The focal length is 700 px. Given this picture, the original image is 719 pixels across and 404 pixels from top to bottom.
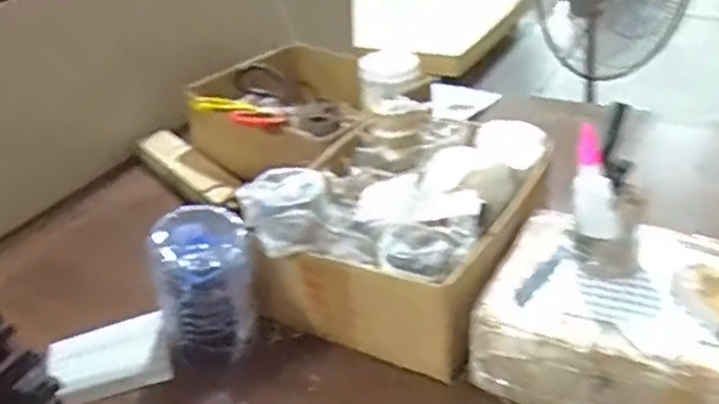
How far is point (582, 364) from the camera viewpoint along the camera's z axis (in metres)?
0.59

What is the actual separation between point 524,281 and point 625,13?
104.1 centimetres

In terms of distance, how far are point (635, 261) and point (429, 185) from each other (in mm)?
226

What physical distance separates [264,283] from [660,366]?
0.38m

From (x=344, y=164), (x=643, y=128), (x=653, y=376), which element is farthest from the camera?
(x=643, y=128)

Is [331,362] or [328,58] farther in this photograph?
[328,58]

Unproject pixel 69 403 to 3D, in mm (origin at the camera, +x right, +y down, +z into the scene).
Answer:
(-288, 200, 690)

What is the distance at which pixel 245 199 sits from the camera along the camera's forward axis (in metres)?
0.72

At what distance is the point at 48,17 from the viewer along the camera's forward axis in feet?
3.23

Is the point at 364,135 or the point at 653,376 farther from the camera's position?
the point at 364,135

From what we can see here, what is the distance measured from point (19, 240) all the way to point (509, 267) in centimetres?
66.1

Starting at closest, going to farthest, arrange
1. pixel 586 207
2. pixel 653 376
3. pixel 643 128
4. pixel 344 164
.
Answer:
pixel 653 376 < pixel 586 207 < pixel 344 164 < pixel 643 128

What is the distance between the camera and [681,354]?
559 millimetres

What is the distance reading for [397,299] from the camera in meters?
0.64

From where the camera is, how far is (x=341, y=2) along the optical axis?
1.65 m

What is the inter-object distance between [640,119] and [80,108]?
37.00 inches

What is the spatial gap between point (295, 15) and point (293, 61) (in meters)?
0.38

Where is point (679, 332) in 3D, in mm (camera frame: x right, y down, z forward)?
(264, 108, 574)

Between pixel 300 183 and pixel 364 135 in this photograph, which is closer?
pixel 300 183

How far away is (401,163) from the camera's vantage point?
836mm

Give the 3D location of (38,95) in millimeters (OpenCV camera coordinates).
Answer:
(-472, -157, 1022)

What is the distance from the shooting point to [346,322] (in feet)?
2.28

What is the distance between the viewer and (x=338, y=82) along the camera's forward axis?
4.068 feet
